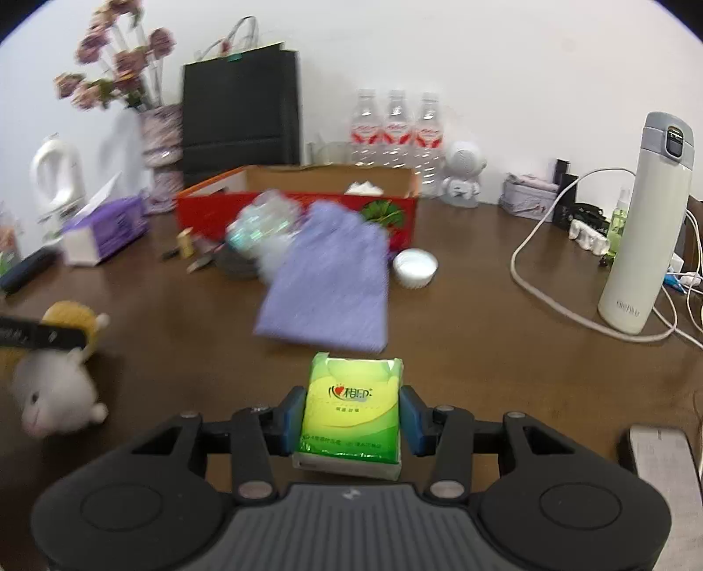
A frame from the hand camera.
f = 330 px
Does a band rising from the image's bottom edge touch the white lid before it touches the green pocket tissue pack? no
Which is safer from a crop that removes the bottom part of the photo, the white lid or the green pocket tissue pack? the white lid
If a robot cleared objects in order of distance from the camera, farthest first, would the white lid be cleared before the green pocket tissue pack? yes
